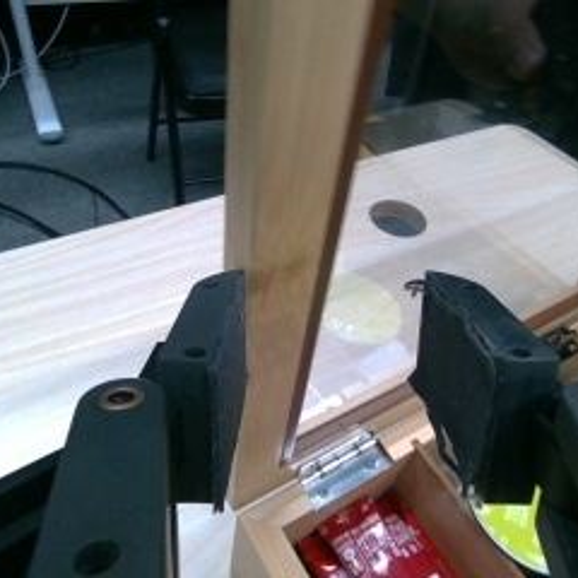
Question: Checking: how far is the silver hinge at pixel <357, 461> from my camera right now? No need to be exact. Answer in a sentence.
Answer: It's 21 centimetres away.

Question: Would the silver hinge at pixel <357, 461> go between two walls 3 centimetres apart?
Answer: Yes.

